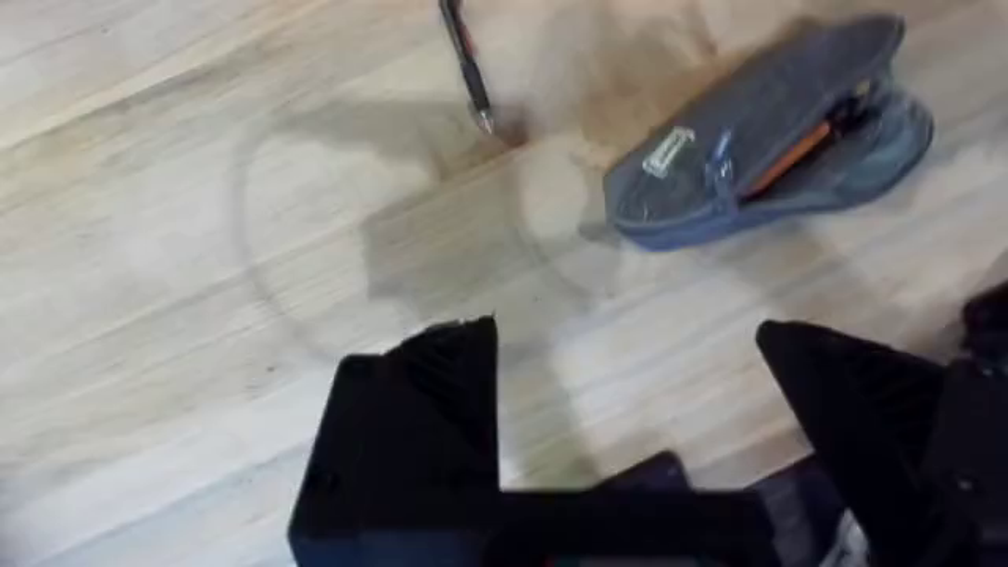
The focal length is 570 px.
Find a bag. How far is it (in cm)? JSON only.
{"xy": [772, 144], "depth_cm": 38.1}
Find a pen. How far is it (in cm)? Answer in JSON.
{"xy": [468, 71], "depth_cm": 41.1}
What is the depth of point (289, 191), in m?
0.41
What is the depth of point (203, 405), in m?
0.43
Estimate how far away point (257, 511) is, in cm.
45.5
